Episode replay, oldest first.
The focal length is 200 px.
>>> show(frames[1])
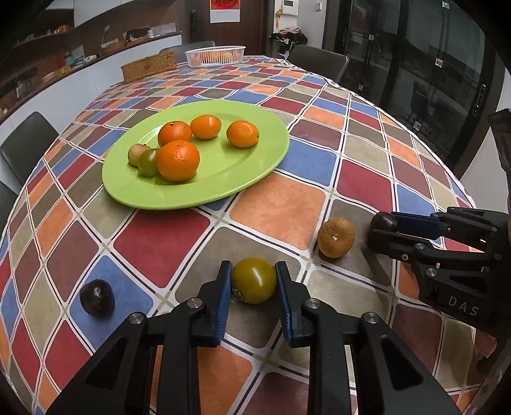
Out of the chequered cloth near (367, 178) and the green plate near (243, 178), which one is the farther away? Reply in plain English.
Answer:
Between the chequered cloth near (367, 178) and the green plate near (243, 178), the one lying at greater depth is the chequered cloth.
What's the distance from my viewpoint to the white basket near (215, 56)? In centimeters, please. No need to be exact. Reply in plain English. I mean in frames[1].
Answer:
The distance from the camera to the white basket near (215, 56) is 56 cm.
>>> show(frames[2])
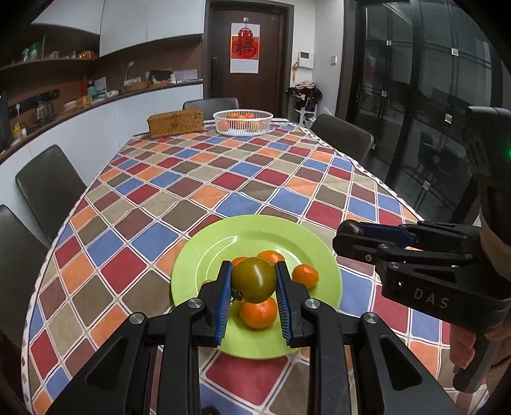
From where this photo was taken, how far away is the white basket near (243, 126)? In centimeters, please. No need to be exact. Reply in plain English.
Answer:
By my estimate, the white basket near (243, 126) is 73 cm from the camera.
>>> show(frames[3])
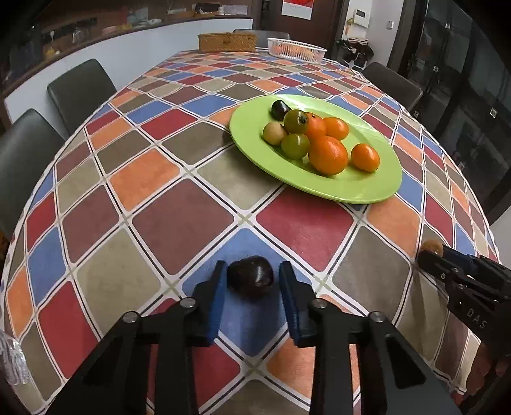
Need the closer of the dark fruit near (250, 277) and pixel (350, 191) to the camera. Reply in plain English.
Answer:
Depth-wise, of the dark fruit near (250, 277) and pixel (350, 191), the nearer is the dark fruit near (250, 277).
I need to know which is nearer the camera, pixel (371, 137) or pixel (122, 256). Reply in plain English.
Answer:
Between pixel (371, 137) and pixel (122, 256), the lens is nearest to pixel (122, 256).
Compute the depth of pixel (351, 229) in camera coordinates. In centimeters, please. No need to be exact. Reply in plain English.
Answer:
Pixel (351, 229) has a depth from the camera of 16 cm.
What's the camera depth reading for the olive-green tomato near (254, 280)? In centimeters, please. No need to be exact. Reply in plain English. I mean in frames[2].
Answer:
The estimated depth of the olive-green tomato near (254, 280) from the camera is 10 cm.
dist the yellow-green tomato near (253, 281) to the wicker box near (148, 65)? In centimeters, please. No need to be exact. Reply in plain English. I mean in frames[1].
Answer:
Going straight from the yellow-green tomato near (253, 281) to the wicker box near (148, 65) covers 94 cm.
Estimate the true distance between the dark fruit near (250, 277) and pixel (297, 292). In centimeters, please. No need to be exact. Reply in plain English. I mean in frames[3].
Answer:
Between the dark fruit near (250, 277) and pixel (297, 292), the distance is 3 cm.
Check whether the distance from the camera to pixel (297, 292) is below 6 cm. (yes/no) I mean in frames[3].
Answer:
No.
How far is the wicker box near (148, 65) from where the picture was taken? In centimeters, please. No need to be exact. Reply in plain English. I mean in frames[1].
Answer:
From where the picture was taken, the wicker box near (148, 65) is about 56 cm away.
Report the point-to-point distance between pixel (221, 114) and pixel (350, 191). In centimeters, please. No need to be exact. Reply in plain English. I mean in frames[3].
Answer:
The estimated distance from pixel (350, 191) to pixel (221, 114) is 20 cm.
